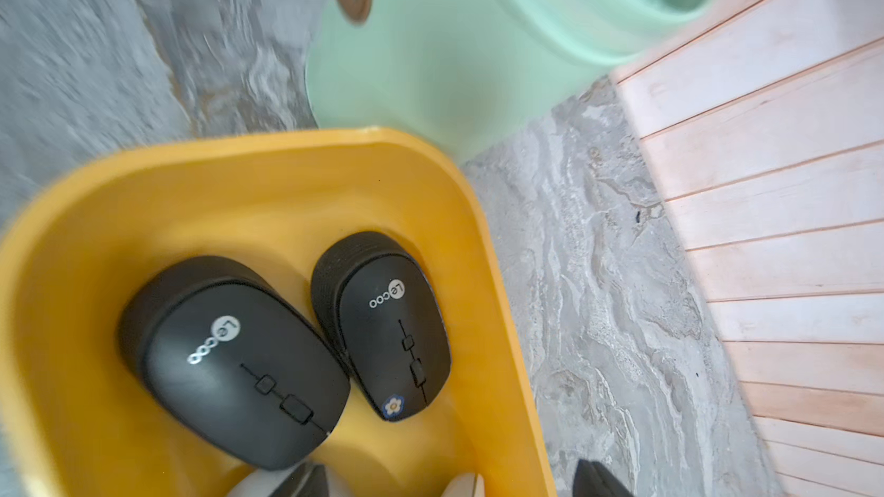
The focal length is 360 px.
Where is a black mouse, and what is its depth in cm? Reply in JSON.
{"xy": [373, 298], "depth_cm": 16.7}
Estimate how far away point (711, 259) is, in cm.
41.2
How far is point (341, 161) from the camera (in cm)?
14.7
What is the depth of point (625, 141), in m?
0.36
